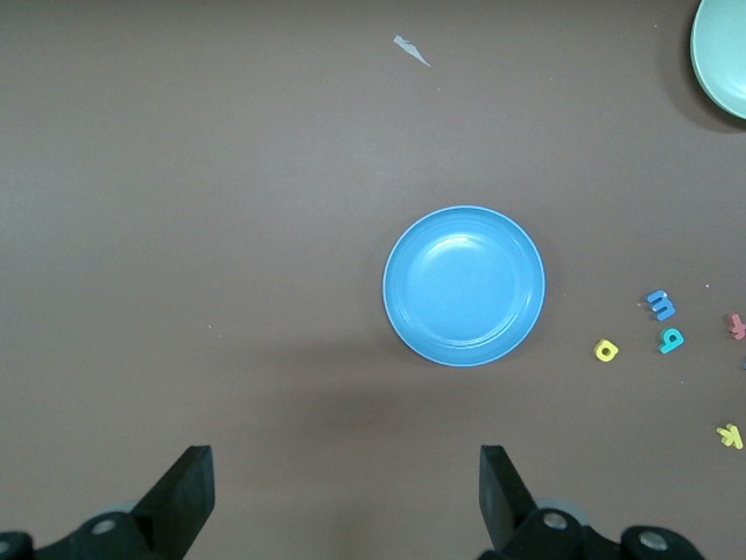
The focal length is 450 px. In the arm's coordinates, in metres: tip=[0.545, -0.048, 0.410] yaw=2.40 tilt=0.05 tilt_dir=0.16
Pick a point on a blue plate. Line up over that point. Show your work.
Blue plate: pixel (464, 286)
Spot straight below the gripper: (379, 291)
Offset right in the picture ≈ 0.107 m
Offset up in the picture ≈ 0.006 m
Picture right, in the arm's axes = (cos(yaw), sin(yaw)) = (cos(2.40), sin(2.40)) = (-0.737, 0.675)
Picture up, in the arm's axes = (-sin(yaw), cos(yaw)) = (-0.675, -0.737)
Move = offset right × picture right + offset up × picture up = 0.107 × (-0.737, 0.675) + 0.006 × (-0.675, -0.737) = (-0.083, 0.068) m
Goal = tip + move = (0.545, -0.048) + (-0.083, 0.068) = (0.462, 0.020) m
Length of the move = √((-0.083)² + 0.068²) = 0.107 m
Already lined up (within 0.02 m)? 0.107 ≥ 0.02, so no
